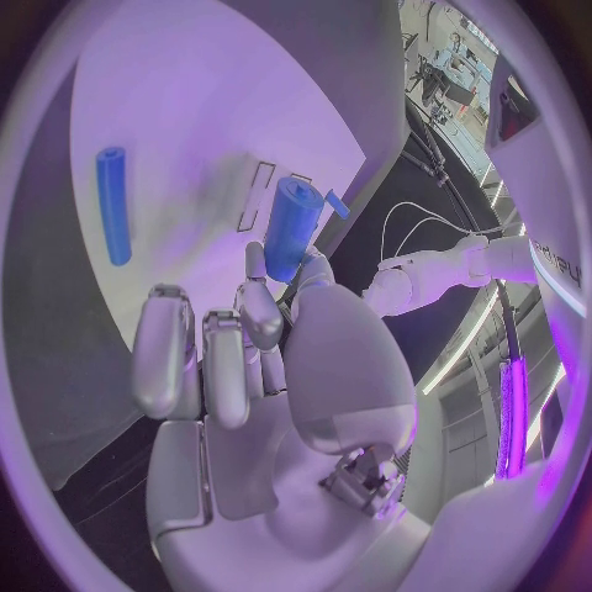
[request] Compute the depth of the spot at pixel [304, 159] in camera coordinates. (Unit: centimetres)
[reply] About 15.8cm.
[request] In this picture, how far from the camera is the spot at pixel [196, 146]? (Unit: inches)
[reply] About 2.9in.
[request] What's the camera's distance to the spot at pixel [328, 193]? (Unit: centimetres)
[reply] About 24.0cm.
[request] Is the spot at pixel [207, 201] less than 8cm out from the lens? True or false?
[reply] False.
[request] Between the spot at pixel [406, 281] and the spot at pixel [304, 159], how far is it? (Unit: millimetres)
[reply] About 307mm.
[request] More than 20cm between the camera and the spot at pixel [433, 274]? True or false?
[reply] True.
